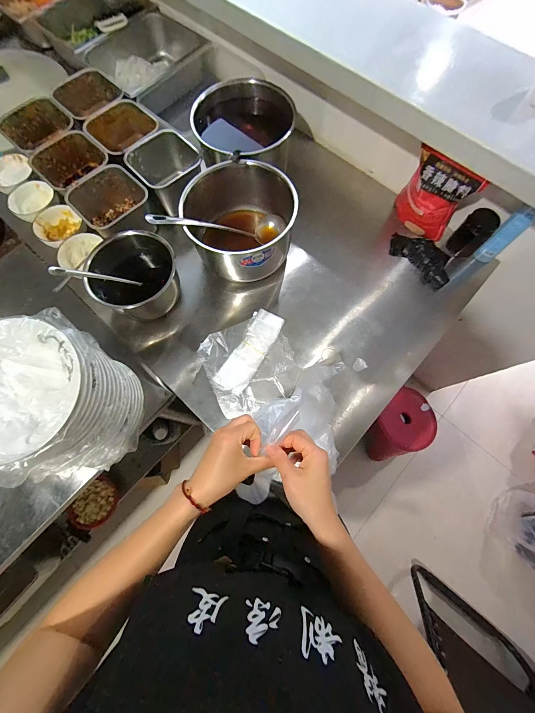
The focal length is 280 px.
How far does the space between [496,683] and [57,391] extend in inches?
69.48

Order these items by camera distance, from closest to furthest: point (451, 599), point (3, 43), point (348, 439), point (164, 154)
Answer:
point (348, 439) → point (164, 154) → point (3, 43) → point (451, 599)

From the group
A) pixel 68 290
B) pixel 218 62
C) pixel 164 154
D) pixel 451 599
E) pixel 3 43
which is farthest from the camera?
pixel 451 599

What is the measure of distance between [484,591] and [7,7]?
3.199 m

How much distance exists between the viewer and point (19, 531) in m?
0.570

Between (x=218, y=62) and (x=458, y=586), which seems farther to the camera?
(x=458, y=586)

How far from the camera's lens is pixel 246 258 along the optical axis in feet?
2.019

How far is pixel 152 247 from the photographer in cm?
69.8

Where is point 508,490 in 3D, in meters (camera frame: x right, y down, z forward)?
(1.259, 0.697, 1.475)

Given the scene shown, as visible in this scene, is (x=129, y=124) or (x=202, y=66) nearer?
(x=129, y=124)

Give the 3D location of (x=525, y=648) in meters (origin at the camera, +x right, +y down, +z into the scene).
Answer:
(1.218, 1.378, 1.334)

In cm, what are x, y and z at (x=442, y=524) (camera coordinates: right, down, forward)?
(86.7, 83.5, 140.3)

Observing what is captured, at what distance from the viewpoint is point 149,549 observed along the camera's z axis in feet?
1.114

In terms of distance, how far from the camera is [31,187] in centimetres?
78.4

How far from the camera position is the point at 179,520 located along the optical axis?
350mm

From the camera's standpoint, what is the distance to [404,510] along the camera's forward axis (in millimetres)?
1413

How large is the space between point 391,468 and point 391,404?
1.371 feet

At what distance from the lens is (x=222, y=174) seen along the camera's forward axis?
2.104ft

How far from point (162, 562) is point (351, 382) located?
490 millimetres

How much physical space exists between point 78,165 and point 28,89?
56.9 centimetres

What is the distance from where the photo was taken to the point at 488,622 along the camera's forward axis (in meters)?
1.315

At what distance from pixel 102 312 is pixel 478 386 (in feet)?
6.416

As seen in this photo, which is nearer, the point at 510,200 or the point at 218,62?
the point at 510,200
